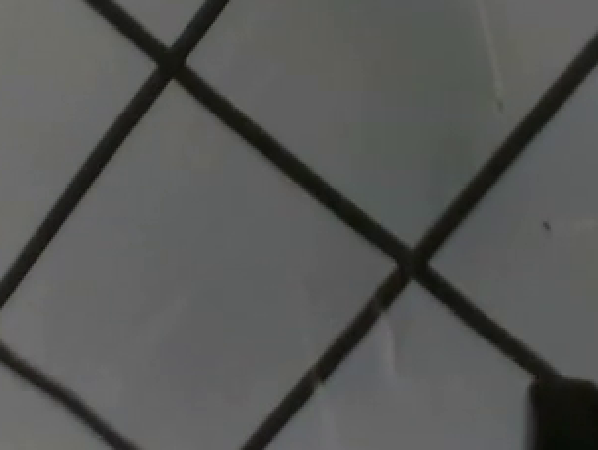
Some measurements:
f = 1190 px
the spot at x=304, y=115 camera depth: 17.0 centimetres
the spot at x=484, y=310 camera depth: 16.9 centimetres
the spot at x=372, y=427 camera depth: 17.9 centimetres
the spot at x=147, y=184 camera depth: 18.0 centimetres
